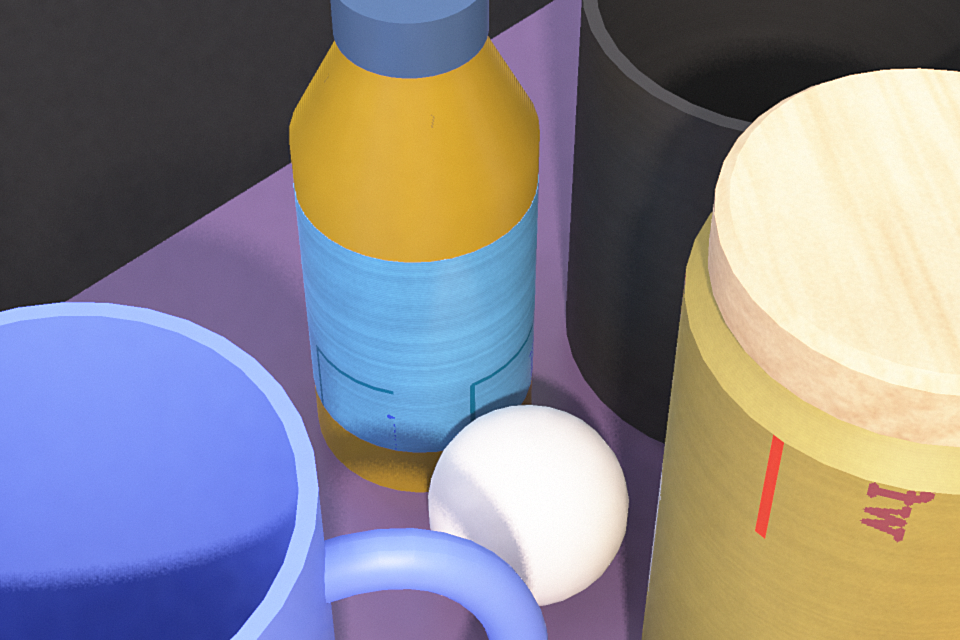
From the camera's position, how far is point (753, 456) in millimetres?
273

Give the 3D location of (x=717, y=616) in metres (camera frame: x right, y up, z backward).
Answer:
(0.040, -0.050, -0.307)

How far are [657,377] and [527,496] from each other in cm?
5.8

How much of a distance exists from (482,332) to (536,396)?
0.058 metres

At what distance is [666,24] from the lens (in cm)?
42.9

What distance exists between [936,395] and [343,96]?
0.145 meters

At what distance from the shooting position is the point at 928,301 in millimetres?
256

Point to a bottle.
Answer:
(415, 232)

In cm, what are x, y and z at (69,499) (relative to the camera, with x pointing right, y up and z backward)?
(-7.6, -3.3, -33.8)

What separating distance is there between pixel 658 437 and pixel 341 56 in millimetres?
130

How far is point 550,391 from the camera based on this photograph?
1.445 ft

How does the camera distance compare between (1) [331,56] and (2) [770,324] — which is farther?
(1) [331,56]

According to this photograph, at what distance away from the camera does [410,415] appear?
39.9 cm

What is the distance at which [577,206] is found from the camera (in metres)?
0.414

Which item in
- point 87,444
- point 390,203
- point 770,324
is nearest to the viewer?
point 770,324

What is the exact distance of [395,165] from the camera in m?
0.351

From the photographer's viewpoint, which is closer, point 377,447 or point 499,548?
point 499,548

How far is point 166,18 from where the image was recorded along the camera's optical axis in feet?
2.833
